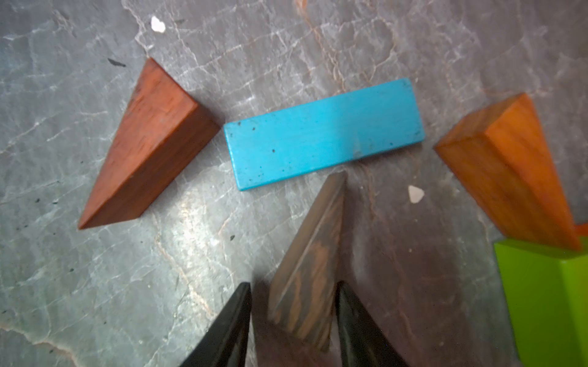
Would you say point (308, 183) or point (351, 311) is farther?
point (308, 183)

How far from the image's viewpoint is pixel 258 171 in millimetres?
92

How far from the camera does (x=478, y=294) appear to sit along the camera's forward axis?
0.357ft

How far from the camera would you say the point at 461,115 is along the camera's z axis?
0.114 meters

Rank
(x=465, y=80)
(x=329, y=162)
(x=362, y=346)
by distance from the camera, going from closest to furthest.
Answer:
(x=362, y=346) < (x=329, y=162) < (x=465, y=80)

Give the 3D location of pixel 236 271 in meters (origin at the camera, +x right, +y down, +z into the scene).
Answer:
(-0.027, 0.043, 0.103)

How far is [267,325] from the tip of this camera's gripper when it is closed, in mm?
22

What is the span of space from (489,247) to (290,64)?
140 mm

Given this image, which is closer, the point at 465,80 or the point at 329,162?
the point at 329,162

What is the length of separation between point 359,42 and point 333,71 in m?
0.021

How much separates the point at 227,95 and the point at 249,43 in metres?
0.029

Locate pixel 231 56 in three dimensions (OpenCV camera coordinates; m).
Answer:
(-0.031, -0.060, 0.109)

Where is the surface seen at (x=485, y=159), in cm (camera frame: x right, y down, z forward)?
(8.5, -0.8, 9.0)

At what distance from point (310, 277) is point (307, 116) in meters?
0.063

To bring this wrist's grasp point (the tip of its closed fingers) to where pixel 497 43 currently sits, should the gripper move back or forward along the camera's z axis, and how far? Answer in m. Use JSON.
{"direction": "forward", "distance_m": 0.021}

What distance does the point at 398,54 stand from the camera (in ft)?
0.372

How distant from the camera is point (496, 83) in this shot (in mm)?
115

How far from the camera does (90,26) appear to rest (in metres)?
0.106

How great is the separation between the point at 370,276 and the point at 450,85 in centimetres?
10.6

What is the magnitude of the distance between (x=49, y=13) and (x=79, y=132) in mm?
60

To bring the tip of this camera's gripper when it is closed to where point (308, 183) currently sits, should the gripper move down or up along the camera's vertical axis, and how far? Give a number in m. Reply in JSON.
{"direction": "up", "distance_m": 0.049}

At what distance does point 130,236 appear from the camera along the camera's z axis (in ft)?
0.334

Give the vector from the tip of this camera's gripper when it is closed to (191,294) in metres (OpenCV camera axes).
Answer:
(-0.050, 0.002, 0.007)

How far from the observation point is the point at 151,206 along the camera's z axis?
0.337ft

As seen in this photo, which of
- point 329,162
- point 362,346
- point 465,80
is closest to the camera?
point 362,346

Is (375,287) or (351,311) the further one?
(375,287)

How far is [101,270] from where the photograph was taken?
100mm
